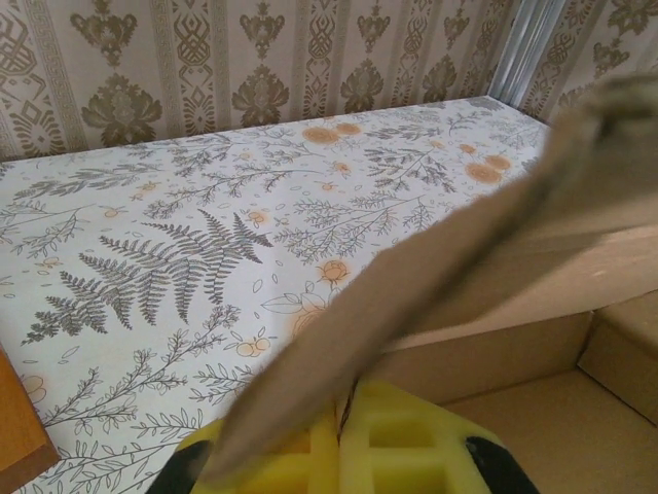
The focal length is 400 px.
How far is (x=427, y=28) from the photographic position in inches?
19.96

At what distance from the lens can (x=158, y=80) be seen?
37.2 cm

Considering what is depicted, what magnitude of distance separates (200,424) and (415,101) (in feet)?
1.702

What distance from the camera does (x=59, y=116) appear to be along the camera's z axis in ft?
1.133

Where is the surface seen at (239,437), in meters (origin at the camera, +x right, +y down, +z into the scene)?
(-0.015, 0.031, 0.065)

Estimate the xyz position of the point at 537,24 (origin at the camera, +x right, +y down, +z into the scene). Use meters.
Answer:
(0.298, -0.325, 0.576)

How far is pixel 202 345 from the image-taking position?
227mm

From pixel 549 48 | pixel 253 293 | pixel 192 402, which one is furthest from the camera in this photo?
pixel 549 48

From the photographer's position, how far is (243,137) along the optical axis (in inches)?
16.41

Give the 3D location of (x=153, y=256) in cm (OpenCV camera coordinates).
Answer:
(-12.2, 0.6, 27.3)

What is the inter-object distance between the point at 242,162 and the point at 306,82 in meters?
0.146

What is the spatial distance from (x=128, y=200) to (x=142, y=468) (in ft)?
0.685

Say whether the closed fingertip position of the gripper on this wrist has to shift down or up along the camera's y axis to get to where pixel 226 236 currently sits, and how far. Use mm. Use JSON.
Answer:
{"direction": "up", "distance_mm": 43}

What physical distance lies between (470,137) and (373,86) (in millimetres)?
140

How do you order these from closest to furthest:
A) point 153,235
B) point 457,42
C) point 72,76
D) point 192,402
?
1. point 192,402
2. point 153,235
3. point 72,76
4. point 457,42

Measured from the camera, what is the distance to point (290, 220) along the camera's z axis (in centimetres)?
32.4

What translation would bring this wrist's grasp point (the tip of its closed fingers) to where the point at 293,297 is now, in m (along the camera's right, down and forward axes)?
(-0.027, -0.001, 0.169)

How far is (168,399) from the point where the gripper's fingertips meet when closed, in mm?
143

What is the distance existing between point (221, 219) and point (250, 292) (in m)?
0.080

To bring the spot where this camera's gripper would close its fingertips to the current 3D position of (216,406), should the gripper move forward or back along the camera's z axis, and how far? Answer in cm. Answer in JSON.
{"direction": "forward", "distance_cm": 10.8}

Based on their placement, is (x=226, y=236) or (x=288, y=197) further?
(x=288, y=197)

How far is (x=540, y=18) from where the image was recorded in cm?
57.1

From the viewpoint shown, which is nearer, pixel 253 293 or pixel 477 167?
pixel 253 293

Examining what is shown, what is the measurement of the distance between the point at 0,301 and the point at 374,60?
1.463ft

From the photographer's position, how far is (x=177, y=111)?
0.399m

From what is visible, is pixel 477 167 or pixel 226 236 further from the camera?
pixel 477 167

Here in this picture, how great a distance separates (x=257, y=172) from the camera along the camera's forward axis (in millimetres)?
371
